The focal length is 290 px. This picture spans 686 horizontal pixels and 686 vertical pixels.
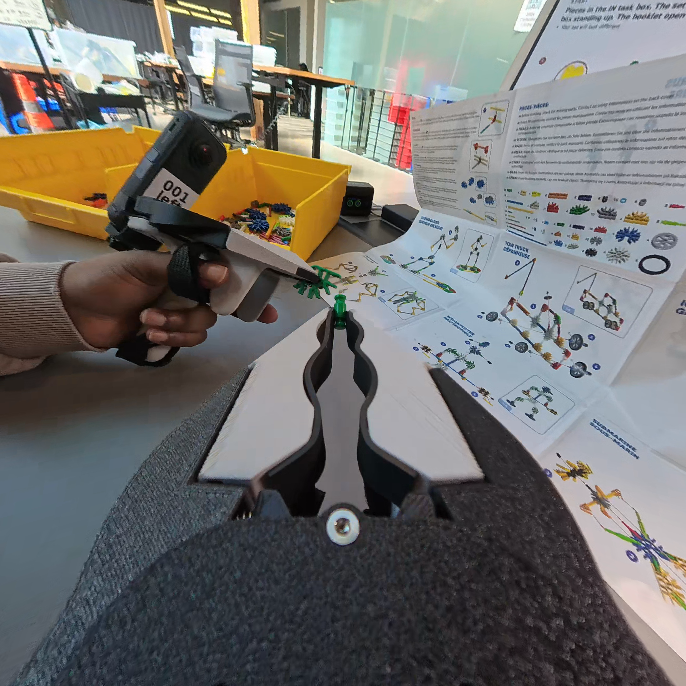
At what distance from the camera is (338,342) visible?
0.323 meters

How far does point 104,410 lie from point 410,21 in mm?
5552

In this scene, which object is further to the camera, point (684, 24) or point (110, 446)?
point (684, 24)

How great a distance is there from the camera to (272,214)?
58.4 centimetres

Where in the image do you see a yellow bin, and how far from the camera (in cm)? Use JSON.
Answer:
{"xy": [297, 193], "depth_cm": 59.0}

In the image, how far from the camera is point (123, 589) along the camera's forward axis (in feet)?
0.155

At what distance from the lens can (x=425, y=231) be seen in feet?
1.651

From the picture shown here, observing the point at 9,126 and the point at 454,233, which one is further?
the point at 9,126

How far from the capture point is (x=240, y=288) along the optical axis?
20.4 centimetres

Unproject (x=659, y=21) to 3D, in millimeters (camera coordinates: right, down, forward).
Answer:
(283, -286, 257)

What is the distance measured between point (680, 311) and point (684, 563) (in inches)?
7.31

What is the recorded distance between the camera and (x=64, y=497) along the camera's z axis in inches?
7.15

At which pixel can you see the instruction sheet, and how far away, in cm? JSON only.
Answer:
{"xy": [538, 297], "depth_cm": 34.5}

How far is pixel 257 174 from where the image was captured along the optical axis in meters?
0.587

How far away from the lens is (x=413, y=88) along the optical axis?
3986 mm

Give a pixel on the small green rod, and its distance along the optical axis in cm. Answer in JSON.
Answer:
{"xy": [339, 310], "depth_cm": 14.2}

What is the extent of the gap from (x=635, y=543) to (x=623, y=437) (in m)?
0.103

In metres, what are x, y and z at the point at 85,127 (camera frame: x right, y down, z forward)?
(-1.671, -1.400, 1.865)

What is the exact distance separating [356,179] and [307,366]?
4320 millimetres

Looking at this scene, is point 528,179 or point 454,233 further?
point 454,233
